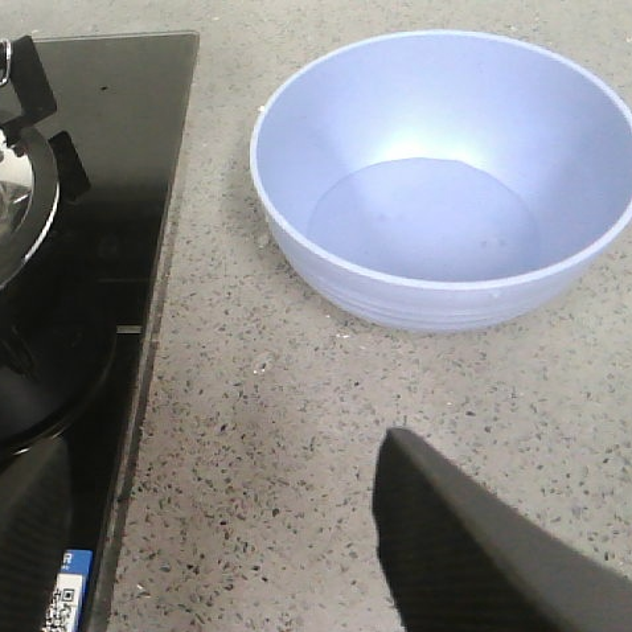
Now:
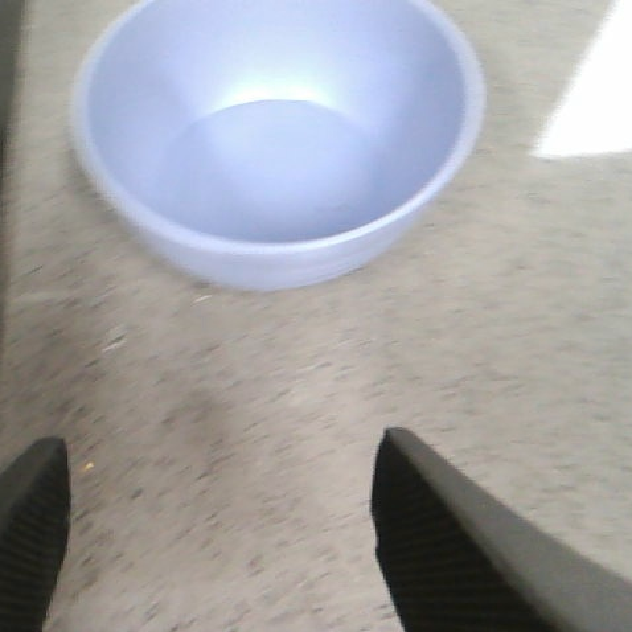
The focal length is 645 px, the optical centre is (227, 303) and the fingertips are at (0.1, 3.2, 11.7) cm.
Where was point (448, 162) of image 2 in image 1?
[614, 227]
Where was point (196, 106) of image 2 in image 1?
[349, 160]
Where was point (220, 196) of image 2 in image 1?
[368, 242]
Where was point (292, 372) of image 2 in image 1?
[434, 417]
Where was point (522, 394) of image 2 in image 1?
out of view
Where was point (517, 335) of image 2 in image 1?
out of view
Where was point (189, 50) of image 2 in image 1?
[350, 109]
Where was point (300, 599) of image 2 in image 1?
out of view
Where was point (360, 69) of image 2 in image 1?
[516, 134]
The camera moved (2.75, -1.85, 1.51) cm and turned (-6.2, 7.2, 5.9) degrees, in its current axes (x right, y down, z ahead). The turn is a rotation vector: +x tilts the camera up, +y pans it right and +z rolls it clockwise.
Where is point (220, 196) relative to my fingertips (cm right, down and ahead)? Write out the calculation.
Same point in image 1: (368, 242)
Lens distortion: small
With the camera's turn undone = (368, 242) rotated by (6.2, -7.2, -5.9) degrees = (276, 162)
Shift in x = 276 - 220 = 56 px
Pixels from centre = 276 - 227 = 49 px
Depth = (focal length * move right - pixels from centre * move ahead) / shift = (645 * 2.75 - 49 * 1.51) / 56 = (1773.75 - 73.99) / 56 = 1699.76 / 56 = 30.4 cm
Right of the camera = (x - centre x) * depth / focal length = (220 - 227) * 30.4 / 645 = -0.3 cm
Down from the camera = (y - centre y) * depth / focal length = (196 - 303) * 30.4 / 645 = -5.0 cm
Offset = (right, down, depth) - fingertips = (-0.3, -5.0, 30.4) - (0.1, 3.2, 11.7) = (-0.4, -8.2, 18.7) cm
Between the fingers? no
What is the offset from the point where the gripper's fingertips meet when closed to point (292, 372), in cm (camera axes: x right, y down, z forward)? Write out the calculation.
Same point in image 1: (434, 417)
Lens distortion: small
With the camera's turn undone = (434, 417) rotated by (6.2, -7.2, -5.9) degrees = (352, 327)
Shift in x = 352 - 292 = 60 px
Pixels from centre = 352 - 227 = 125 px
Depth = (focal length * move right - pixels from centre * move ahead) / shift = (645 * 2.75 - 125 * 1.51) / 60 = (1773.75 - 188.75) / 60 = 1585 / 60 = 26.4 cm
Right of the camera = (x - centre x) * depth / focal length = (292 - 227) * 26.4 / 645 = 2.7 cm
Down from the camera = (y - centre y) * depth / focal length = (372 - 303) * 26.4 / 645 = 2.8 cm
Offset = (right, down, depth) - fingertips = (2.7, 2.8, 26.4) - (0.1, 3.2, 11.7) = (2.6, -0.4, 14.7) cm
Between the fingers? no
